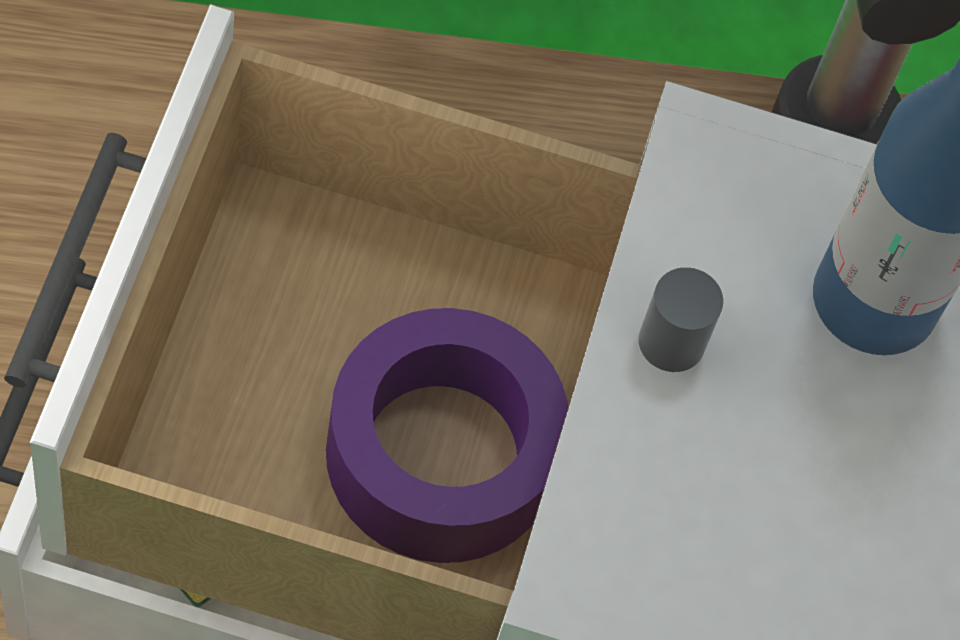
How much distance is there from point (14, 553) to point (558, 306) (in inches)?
11.93

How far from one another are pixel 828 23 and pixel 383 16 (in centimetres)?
45.7

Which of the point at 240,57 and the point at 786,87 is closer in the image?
the point at 240,57

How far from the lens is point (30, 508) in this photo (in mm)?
1263

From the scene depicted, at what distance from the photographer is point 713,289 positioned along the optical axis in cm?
112.8

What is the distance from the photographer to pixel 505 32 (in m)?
2.576

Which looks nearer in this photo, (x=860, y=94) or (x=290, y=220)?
(x=290, y=220)

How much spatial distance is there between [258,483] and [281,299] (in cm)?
10.3

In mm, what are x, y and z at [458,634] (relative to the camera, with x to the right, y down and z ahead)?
(-10, 145, 1185)

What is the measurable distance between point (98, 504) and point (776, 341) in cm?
31.8

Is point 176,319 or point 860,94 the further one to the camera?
point 860,94

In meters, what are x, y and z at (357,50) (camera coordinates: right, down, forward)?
(-0.075, -0.166, 1.577)

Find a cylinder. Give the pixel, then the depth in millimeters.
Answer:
[680,319], 1120 millimeters

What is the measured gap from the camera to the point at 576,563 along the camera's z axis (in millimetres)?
1108

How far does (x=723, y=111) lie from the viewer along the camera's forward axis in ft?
4.010

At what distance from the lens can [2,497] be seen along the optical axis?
4.652ft

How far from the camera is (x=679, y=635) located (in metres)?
1.098

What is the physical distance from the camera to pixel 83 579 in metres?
1.274
